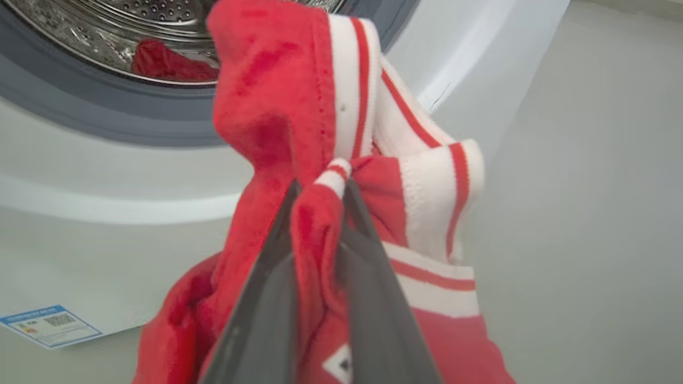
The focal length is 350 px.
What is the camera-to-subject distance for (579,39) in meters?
1.084

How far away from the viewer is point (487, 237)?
626mm

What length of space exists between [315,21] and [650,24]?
161.0 centimetres

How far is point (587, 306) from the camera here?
0.553m

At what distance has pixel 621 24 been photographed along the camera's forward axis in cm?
116.2

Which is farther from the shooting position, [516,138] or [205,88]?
[516,138]

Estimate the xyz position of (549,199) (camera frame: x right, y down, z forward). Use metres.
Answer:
(0.394, 0.013, 0.683)

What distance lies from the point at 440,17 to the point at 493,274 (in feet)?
1.425

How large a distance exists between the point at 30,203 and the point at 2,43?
0.425 ft

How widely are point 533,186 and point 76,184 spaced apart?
72.7 centimetres

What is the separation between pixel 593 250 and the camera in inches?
24.14

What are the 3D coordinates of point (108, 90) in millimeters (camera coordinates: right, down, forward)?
(-194, -83, 279)

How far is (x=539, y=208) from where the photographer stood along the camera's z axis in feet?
2.197

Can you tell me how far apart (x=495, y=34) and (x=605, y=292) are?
487 mm

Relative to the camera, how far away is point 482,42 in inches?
11.81

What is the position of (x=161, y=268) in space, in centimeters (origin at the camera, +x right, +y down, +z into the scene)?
(-20.1, 8.5, 39.5)

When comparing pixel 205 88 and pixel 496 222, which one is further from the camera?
pixel 496 222

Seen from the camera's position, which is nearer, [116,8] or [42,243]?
[42,243]

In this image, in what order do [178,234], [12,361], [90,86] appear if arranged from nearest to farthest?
[90,86] → [178,234] → [12,361]

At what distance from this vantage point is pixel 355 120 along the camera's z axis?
104 millimetres

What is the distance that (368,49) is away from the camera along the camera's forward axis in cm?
10.5

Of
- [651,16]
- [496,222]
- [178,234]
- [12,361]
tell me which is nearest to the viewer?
[178,234]

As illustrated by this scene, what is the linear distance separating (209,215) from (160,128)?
10.6 centimetres
